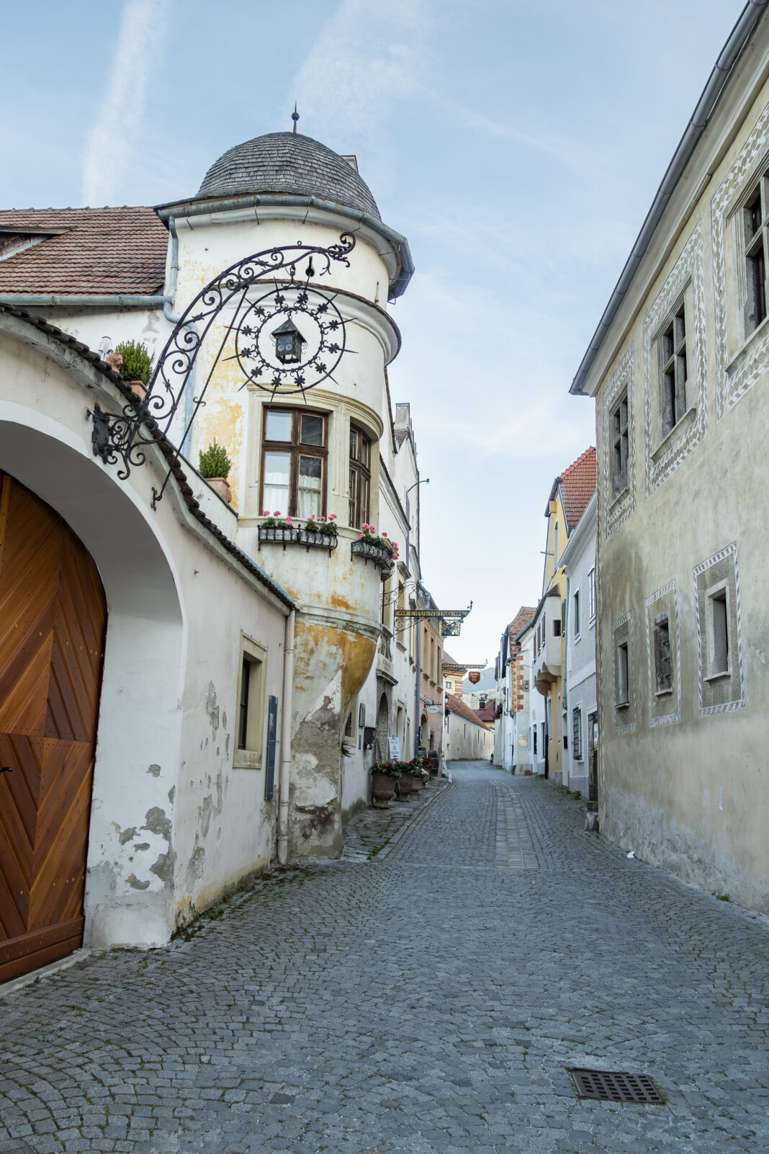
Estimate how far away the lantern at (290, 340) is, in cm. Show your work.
Opposite edges: (289, 317), (289, 363)
True span ≈ 38.1 cm
Span in the image = 363 − 317 = 46 px
Focal length ≈ 1000 px
Distance from the camera = focal length × true span / span in the image = 1000 × 38.1 / 46 = 828.3 cm
